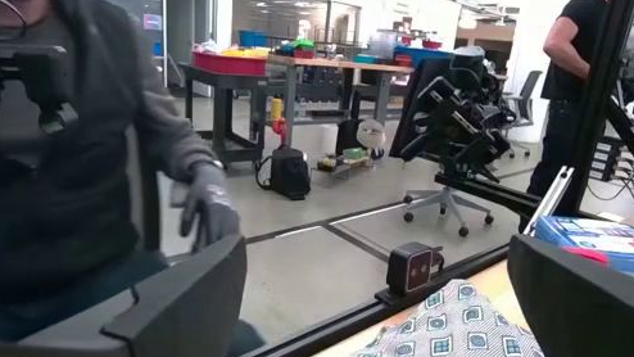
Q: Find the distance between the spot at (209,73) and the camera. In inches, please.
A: 111.1
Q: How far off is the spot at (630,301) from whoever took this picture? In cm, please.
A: 6.6
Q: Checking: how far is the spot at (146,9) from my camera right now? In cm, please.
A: 450.7
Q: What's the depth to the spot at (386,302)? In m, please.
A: 0.434
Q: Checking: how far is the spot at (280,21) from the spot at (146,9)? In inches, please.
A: 56.8
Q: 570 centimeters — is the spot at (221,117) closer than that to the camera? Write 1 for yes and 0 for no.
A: 1
